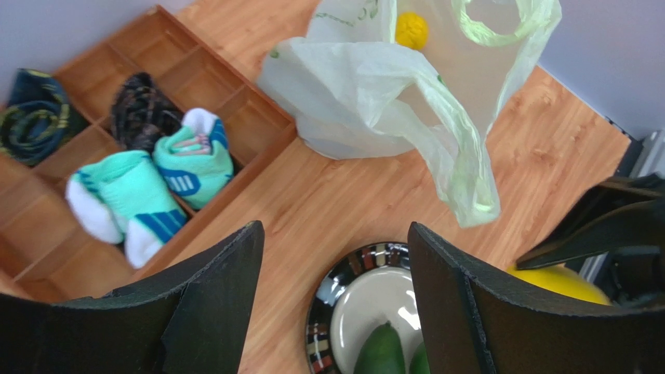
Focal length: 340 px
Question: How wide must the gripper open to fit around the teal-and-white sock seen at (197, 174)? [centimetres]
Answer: 8.9 centimetres

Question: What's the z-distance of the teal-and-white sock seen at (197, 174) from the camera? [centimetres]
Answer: 39.2 centimetres

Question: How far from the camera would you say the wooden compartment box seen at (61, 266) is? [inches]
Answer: 15.3 inches

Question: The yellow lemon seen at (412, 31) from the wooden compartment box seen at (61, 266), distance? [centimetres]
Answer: 56.1 centimetres

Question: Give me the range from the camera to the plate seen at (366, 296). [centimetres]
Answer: 43.6 centimetres

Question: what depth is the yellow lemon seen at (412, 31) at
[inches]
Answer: 20.1 inches

